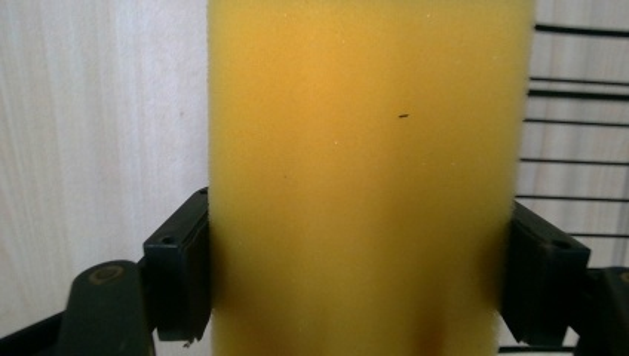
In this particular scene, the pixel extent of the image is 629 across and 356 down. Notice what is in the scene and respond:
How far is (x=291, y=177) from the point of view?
60mm

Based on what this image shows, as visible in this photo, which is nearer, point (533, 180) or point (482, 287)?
point (482, 287)

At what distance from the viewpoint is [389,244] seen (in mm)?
61

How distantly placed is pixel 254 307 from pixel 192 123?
13.0cm

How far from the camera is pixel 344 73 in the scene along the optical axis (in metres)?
0.057

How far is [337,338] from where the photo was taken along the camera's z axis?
65 mm

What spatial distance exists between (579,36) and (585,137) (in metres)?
0.056

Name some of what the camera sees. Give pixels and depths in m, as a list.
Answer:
- sponge [362,178]: 0.059 m

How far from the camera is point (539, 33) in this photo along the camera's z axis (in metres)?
0.174

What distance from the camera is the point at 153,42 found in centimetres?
16.4

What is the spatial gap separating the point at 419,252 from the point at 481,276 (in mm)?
16

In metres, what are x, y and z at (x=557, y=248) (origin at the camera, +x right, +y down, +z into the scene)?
(0.046, 0.014, 0.061)

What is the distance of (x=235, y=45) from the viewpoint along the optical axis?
0.197 feet

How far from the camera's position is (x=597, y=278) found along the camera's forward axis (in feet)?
0.196

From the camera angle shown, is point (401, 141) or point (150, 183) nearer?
point (401, 141)

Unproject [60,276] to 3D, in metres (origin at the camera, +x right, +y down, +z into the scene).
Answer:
(-0.142, 0.056, 0.180)

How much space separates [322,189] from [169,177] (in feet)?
0.460

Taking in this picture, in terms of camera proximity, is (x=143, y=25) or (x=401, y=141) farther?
(x=143, y=25)
